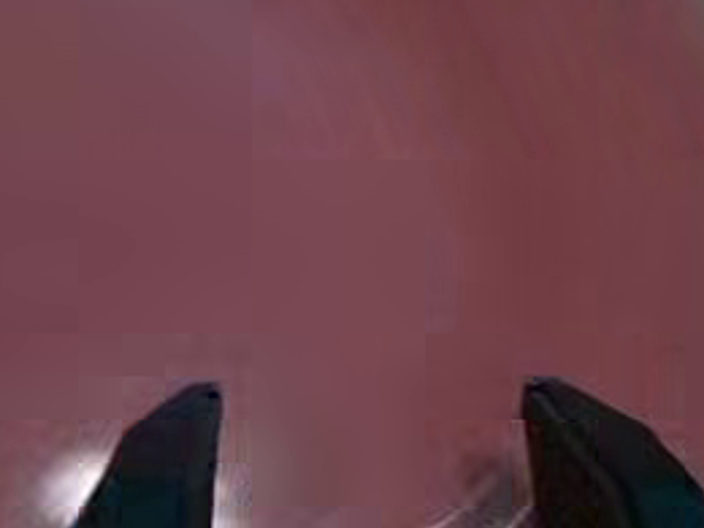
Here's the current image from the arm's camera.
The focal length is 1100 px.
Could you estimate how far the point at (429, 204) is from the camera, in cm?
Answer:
13.8 cm from the camera.
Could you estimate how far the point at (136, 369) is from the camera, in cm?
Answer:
11.8 cm from the camera.
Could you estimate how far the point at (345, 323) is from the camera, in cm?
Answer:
12.4 cm from the camera.
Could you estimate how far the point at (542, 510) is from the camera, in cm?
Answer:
10.0 cm from the camera.
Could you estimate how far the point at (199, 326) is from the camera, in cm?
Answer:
12.0 cm from the camera.
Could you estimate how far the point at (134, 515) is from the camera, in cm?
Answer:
7.9 cm from the camera.
